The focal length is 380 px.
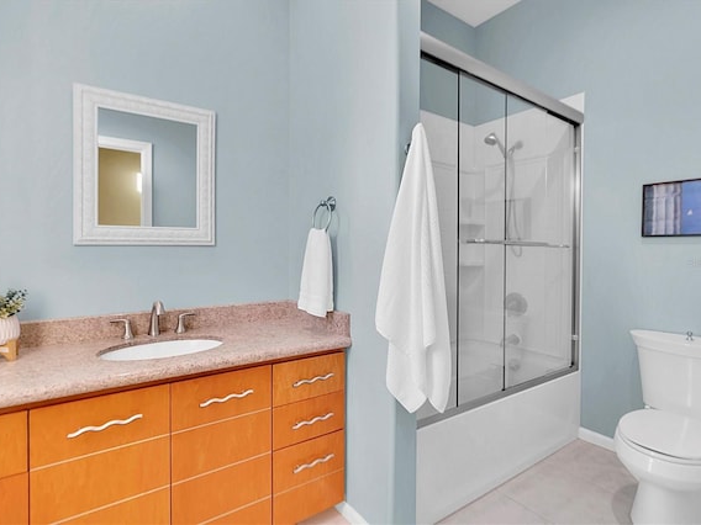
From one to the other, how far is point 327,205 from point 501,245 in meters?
1.05

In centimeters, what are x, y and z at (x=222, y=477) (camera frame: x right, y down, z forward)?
(-47, 78, 137)

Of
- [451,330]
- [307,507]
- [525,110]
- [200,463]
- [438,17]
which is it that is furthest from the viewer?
[438,17]

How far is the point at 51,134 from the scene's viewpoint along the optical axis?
151cm

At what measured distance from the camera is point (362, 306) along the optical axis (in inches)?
64.9

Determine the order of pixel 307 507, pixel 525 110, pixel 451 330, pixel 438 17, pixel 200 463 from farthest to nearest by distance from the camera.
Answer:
pixel 438 17
pixel 525 110
pixel 451 330
pixel 307 507
pixel 200 463

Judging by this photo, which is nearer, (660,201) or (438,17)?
(660,201)

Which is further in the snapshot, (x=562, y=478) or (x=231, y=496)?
(x=562, y=478)

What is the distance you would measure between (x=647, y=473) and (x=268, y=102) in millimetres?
2436

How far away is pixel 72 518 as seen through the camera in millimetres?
1091

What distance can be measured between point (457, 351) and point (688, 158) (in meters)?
1.60

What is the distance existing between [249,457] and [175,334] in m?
0.66

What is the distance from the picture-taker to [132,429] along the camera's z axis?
3.87ft

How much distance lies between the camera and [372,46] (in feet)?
5.14

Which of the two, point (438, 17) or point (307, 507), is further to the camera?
point (438, 17)

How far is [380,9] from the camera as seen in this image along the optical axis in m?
1.52

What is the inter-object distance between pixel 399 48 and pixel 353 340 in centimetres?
120

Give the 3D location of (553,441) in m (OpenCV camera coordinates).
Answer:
(1.24, 1.10, 2.37)

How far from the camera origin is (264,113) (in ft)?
6.79

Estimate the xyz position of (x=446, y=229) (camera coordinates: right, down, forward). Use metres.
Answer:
(0.46, -0.16, 1.86)

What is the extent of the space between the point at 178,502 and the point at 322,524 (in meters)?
0.69

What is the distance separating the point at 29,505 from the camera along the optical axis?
3.37 ft

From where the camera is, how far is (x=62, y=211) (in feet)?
5.05
